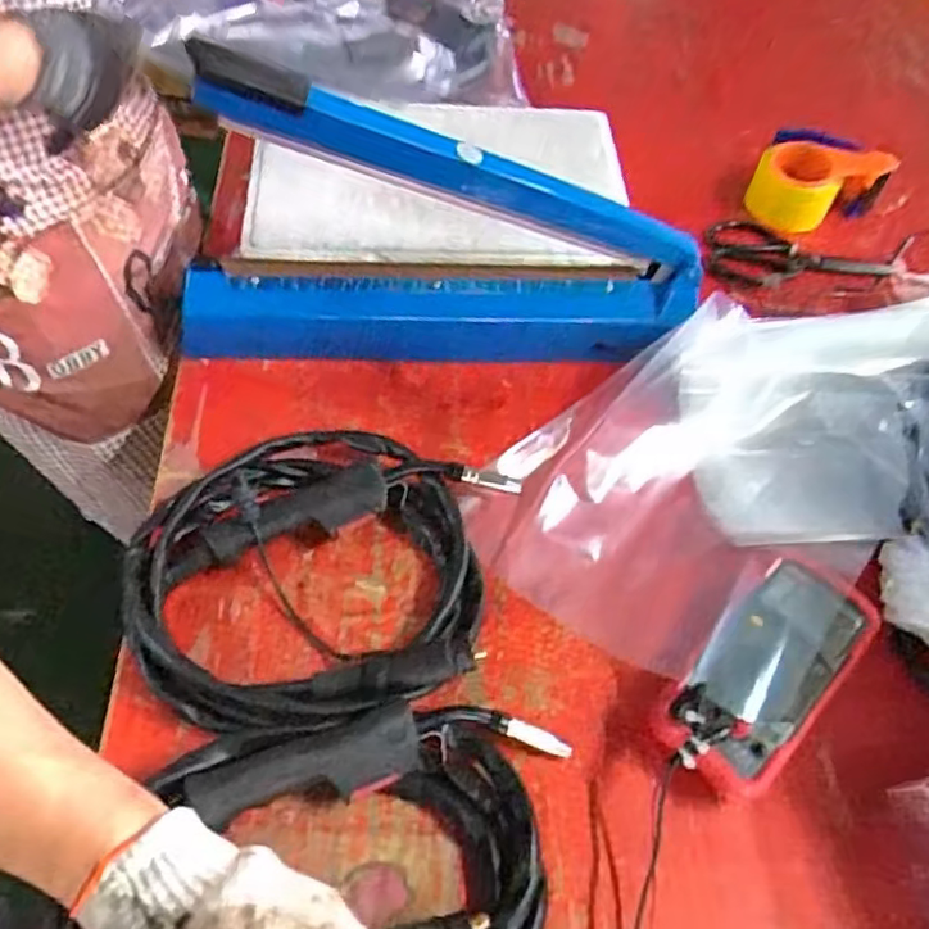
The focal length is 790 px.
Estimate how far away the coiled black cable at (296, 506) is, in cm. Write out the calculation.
Endpoints: (122, 581), (481, 581)
Actual size ~ 29.5 cm
Size in pixels = 481 - 122 = 359 px
Depth = focal length * actual size / size in pixels = 790 * 29.5 / 359 = 64.9 cm
